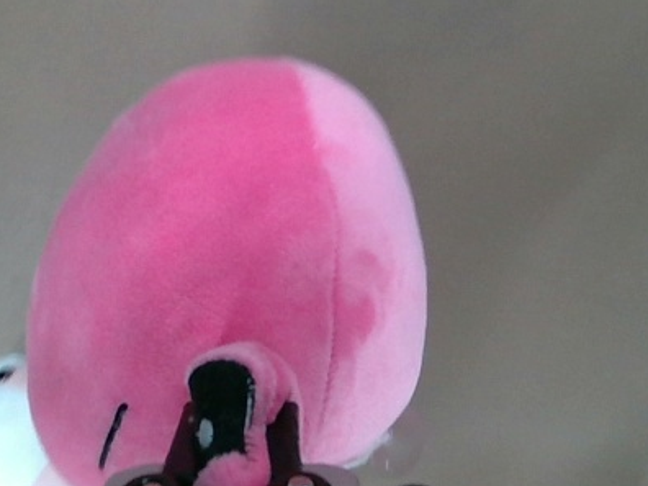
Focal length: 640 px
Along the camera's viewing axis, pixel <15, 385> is 14.9 inches out.
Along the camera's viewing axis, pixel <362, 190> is 7.8 inches out.
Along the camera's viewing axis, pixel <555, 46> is 18.4 inches out.
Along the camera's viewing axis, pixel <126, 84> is 17.5 inches out.
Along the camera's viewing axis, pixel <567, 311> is 22.2 inches out.
